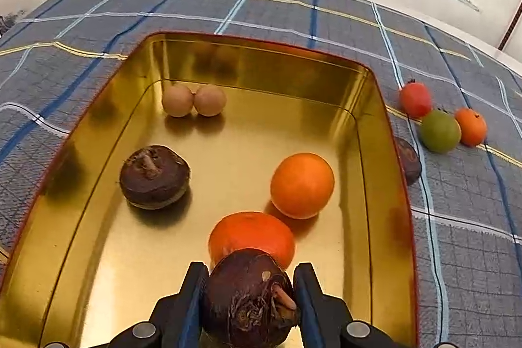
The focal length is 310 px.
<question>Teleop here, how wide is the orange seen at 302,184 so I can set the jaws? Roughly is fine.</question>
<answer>Approx. 3 centimetres.</answer>
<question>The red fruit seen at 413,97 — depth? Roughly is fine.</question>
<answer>Approx. 24 centimetres.</answer>
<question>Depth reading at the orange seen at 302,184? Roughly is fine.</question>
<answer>Approx. 16 centimetres.</answer>
